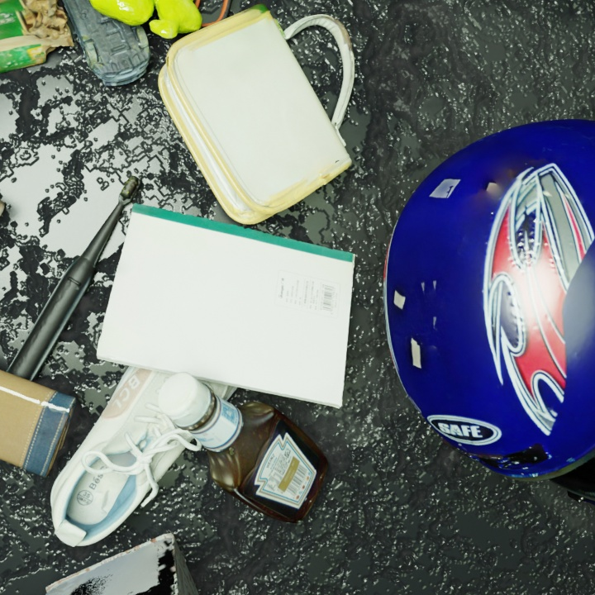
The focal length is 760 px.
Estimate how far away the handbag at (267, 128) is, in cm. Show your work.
Edge pixels: (256, 5), (256, 223)
Physical size ≈ 19.2 cm
Apparent size = 223 - 5 = 218 px
Distance = focal length × physical size / apparent size = 760 × 19.2 / 218 = 66.9 cm
